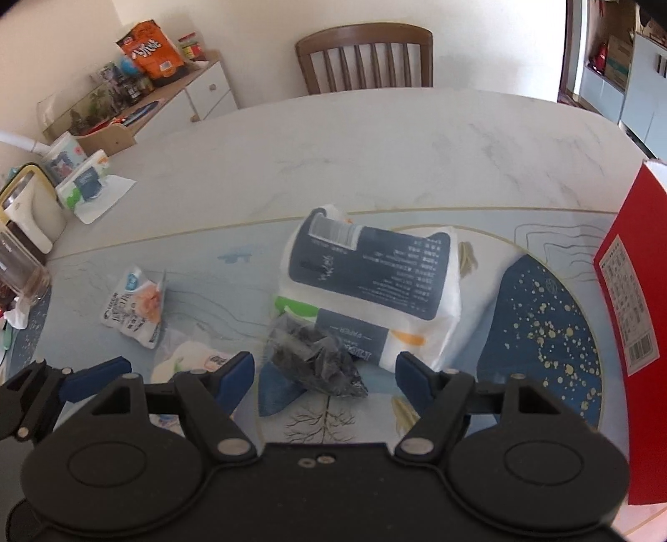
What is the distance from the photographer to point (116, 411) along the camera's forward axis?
66 mm

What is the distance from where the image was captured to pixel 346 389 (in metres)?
0.167

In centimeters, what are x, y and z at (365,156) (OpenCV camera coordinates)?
(4.2, -13.9, 31.6)

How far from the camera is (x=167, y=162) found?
1.382 feet

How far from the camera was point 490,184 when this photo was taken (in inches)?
10.30

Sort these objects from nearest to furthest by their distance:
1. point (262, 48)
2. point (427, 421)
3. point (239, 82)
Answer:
point (427, 421), point (262, 48), point (239, 82)

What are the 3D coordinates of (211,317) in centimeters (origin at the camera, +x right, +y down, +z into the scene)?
(-9.2, 2.6, 23.6)

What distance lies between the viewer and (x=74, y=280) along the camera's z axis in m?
0.312

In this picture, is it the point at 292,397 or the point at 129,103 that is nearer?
the point at 292,397

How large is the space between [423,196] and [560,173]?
17.7 centimetres

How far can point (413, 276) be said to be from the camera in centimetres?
15.4

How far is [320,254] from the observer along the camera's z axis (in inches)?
6.86

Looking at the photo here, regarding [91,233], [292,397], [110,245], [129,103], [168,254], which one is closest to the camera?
[292,397]

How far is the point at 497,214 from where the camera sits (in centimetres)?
24.0

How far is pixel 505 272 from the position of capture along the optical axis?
0.208 m

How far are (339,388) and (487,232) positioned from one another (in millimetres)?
175

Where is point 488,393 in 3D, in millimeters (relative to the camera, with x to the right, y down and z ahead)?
(48, 32, 79)

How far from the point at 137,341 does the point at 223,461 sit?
23.7cm

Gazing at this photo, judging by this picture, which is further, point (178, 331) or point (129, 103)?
point (129, 103)

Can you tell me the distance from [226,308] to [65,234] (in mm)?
424

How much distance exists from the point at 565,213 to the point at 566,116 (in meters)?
0.268

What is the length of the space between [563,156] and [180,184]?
0.493 meters
